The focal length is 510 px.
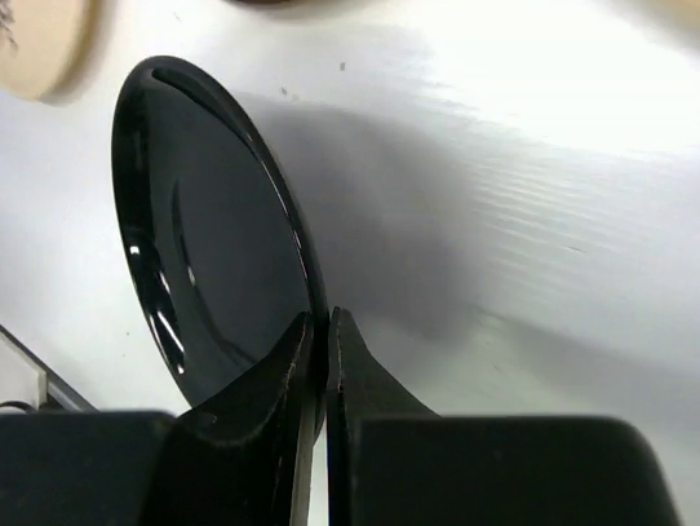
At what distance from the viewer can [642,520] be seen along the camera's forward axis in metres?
0.031

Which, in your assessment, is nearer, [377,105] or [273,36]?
[377,105]

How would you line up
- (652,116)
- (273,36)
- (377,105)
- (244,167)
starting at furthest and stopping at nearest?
1. (273,36)
2. (377,105)
3. (244,167)
4. (652,116)

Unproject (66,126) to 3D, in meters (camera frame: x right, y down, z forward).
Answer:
(-0.189, -0.091, 0.334)

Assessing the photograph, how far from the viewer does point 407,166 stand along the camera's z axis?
19.8cm

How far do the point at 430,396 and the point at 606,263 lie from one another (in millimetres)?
85

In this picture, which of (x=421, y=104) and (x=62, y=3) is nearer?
(x=421, y=104)

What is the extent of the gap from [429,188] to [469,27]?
58 mm

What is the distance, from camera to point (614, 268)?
0.533 feet

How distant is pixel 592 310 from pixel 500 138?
0.065 metres

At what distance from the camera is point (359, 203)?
213mm

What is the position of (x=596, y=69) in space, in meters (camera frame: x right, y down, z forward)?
(0.076, -0.060, 0.157)

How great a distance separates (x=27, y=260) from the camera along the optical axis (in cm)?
39.3

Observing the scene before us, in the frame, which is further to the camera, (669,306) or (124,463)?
(669,306)

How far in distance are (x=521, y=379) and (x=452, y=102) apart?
4.05 inches

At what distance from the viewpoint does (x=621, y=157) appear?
0.157 m

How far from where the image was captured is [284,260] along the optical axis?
17.5 centimetres

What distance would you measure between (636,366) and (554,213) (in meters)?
0.055

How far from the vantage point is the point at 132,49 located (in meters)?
0.283

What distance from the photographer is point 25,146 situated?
369 millimetres

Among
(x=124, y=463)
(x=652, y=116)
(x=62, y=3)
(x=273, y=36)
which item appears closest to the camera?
(x=124, y=463)

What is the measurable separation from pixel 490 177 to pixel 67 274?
31.1 cm

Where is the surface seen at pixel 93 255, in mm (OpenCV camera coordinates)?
(-171, -5, 336)
